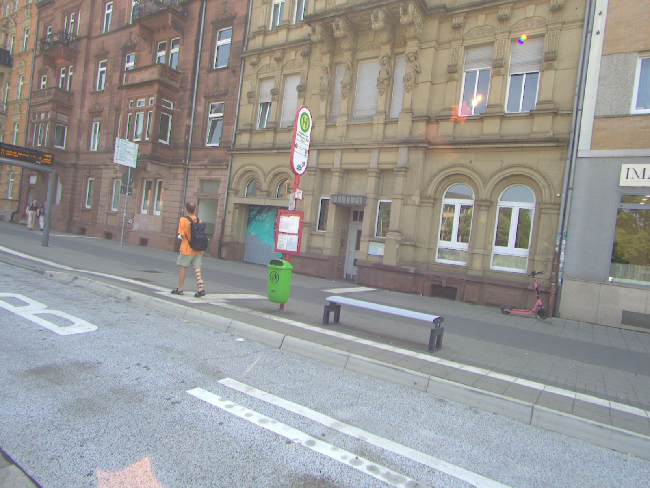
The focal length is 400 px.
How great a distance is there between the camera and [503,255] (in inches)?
483

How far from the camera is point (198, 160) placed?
19.8 metres

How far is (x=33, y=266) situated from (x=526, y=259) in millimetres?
13199

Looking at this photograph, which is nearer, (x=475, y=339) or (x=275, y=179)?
(x=475, y=339)

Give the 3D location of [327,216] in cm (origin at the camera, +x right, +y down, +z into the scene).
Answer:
(13, -105, 1625)

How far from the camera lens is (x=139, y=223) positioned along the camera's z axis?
2196cm

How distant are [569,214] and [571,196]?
472mm

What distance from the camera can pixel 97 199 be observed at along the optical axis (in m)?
24.9

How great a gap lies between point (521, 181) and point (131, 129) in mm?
18512

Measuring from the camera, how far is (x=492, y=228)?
483 inches

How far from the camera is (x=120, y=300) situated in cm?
727

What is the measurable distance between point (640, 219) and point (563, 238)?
20.5 feet

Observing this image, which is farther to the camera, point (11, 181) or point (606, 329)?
point (11, 181)

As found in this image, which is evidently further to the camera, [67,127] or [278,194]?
[67,127]

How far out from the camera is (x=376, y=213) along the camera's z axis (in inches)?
561

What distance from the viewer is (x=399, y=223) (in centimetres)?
1331

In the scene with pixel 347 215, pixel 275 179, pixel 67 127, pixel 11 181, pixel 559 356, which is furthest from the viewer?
pixel 11 181

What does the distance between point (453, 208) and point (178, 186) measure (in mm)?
13144

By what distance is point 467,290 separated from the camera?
12.2 m

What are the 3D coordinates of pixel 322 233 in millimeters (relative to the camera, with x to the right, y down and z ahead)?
(-73, -376, 15083)

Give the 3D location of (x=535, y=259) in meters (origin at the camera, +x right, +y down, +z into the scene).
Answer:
(6.14, 0.42, 11.43)

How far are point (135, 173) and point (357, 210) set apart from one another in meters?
13.4

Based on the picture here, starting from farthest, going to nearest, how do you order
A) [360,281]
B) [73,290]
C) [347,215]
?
[347,215] → [360,281] → [73,290]
